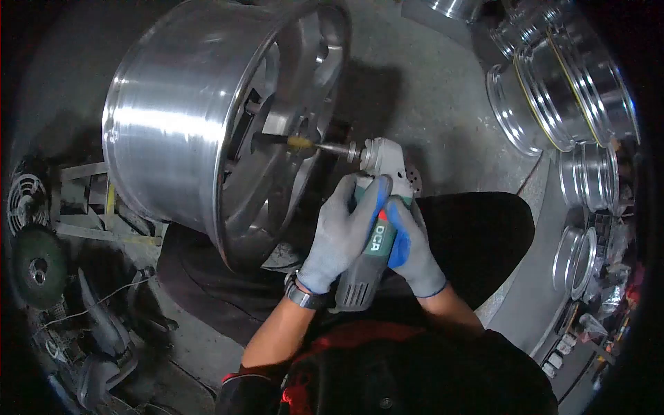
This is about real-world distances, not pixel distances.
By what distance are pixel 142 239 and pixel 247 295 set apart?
87.3 cm

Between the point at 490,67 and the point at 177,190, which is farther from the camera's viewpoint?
the point at 490,67

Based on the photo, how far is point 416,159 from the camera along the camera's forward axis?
0.69 meters

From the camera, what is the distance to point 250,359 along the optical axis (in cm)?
26.8

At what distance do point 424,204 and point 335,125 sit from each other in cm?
35.1

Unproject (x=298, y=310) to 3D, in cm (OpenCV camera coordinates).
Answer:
(-3.9, 13.7, 27.0)

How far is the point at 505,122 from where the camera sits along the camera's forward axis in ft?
2.08

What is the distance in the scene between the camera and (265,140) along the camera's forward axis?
0.902ft

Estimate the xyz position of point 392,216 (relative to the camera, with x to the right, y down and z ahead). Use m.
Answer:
(0.076, 0.006, 0.238)

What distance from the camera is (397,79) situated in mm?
671

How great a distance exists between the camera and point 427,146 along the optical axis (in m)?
0.69

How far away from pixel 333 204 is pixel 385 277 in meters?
0.21

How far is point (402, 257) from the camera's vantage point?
0.925ft

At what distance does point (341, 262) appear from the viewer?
0.25m

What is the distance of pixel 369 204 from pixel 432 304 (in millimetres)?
203

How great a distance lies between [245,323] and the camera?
12.53 inches

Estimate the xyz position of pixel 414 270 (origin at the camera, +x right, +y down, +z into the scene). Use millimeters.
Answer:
(126, 85, 281)

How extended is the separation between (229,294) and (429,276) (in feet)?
1.03

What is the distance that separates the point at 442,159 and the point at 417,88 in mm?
298
